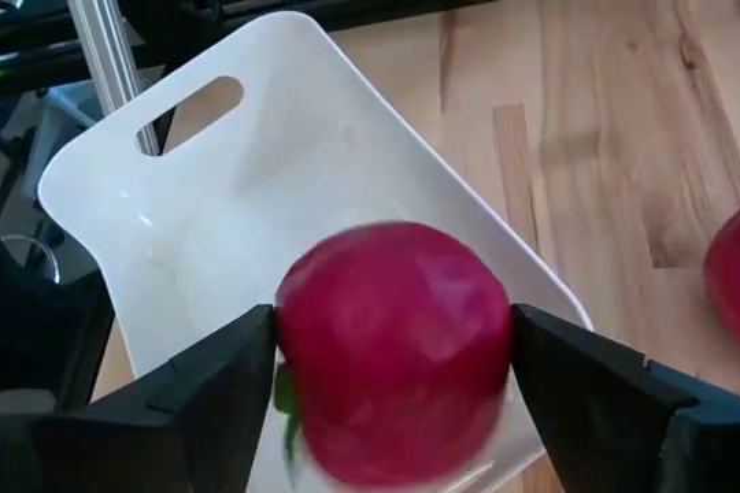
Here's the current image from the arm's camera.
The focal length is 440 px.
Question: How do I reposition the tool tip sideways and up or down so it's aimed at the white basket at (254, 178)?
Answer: left: 6.8cm / up: 0.6cm

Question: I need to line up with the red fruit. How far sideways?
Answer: left: 0.4cm

